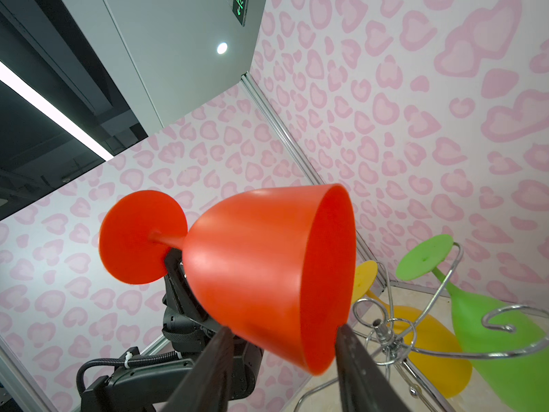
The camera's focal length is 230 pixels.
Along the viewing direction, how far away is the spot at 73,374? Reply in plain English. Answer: The camera is separated from the spot at 73,374 by 0.667 m.
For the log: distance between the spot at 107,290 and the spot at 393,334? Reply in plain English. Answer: The direct distance between the spot at 107,290 and the spot at 393,334 works out to 0.812 m.
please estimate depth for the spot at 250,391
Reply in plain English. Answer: The spot at 250,391 appears at a camera distance of 0.323 m.
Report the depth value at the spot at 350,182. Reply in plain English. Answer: The camera sees the spot at 350,182 at a depth of 0.784 m.
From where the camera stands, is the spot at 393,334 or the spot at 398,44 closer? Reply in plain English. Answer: Of the two, the spot at 393,334 and the spot at 398,44, the one nearest the camera is the spot at 393,334.
